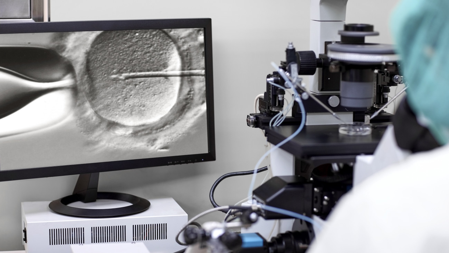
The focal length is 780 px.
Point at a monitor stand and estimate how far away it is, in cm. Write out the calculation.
Location: (91, 196)
Opposite edges: (52, 201), (149, 204)
Size in the image = √((149 - 52)² + (204 - 201)²) = 97 px
Physical size ≈ 20.8 cm
Distance from the camera = focal length · physical size / size in the image = 780 · 20.8 / 97 = 167.3 cm
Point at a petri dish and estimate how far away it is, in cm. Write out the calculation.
Location: (355, 128)
Opposite edges: (338, 129), (371, 128)
Size in the image = √((371 - 338)² + (129 - 128)²) = 33 px
Physical size ≈ 5.9 cm
Distance from the camera = focal length · physical size / size in the image = 780 · 5.9 / 33 = 139.5 cm
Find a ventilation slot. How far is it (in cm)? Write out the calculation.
Location: (66, 236)
Opposite edges: (49, 236), (83, 235)
Size in the image = √((83 - 49)² + (236 - 235)²) = 34 px
Physical size ≈ 7.0 cm
Distance from the camera = focal length · physical size / size in the image = 780 · 7.0 / 34 = 160.6 cm
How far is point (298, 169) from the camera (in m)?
1.455
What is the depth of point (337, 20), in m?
1.527
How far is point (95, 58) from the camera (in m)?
1.592
